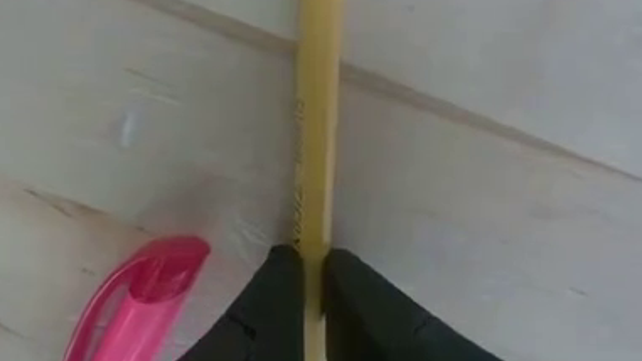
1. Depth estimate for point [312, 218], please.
4.0 in
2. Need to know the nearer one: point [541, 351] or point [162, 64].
point [162, 64]
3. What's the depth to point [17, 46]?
3.4 in
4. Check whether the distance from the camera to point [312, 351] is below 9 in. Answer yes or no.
yes
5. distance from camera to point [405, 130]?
4.0 in
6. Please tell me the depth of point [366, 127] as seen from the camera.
3.9 in
